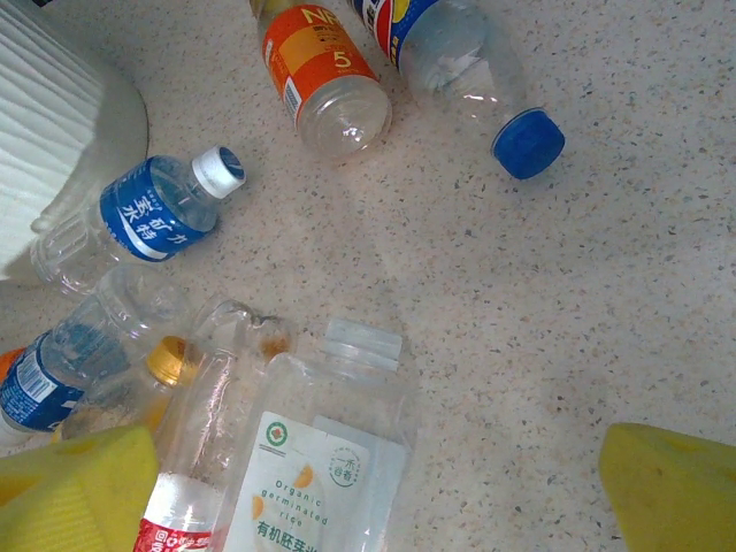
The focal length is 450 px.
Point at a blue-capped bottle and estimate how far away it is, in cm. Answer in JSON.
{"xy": [159, 207], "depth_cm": 28.6}
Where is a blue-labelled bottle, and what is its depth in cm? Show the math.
Position in the image: (451, 51)
Opposite edges: (420, 103), (509, 40)
Size in pixels = √((509 - 420)² + (103 - 40)²) = 109 px
Actual size ≈ 5.3 cm
Depth = focal length × actual size / size in pixels = 450 × 5.3 / 109 = 21.9 cm
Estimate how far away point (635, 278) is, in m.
0.218
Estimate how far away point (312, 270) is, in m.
0.294
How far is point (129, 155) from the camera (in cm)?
37.3
